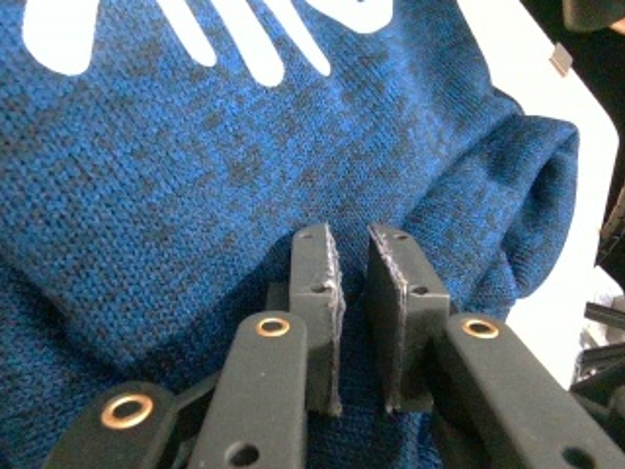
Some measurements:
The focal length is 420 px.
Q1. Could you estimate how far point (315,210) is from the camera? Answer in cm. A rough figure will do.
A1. 12 cm

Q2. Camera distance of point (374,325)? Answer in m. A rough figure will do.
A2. 0.10 m

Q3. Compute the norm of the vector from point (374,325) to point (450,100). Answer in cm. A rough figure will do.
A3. 13 cm

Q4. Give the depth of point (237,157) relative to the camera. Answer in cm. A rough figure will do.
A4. 10 cm

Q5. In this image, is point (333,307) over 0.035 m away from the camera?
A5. yes

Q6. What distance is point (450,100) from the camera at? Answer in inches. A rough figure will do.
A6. 7 in

